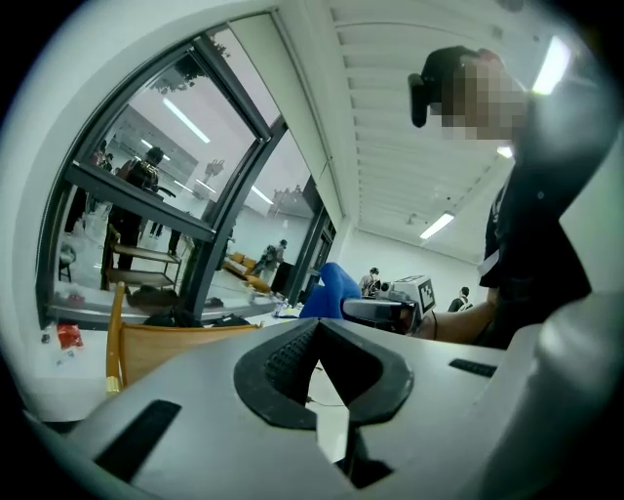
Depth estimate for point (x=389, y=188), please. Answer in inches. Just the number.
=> 95.4
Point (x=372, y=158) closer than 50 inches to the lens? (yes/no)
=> No
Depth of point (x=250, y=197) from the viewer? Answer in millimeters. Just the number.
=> 1203
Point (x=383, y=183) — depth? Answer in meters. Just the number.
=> 2.347
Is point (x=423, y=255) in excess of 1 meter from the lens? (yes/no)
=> Yes
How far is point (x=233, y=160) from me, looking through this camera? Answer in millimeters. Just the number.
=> 850
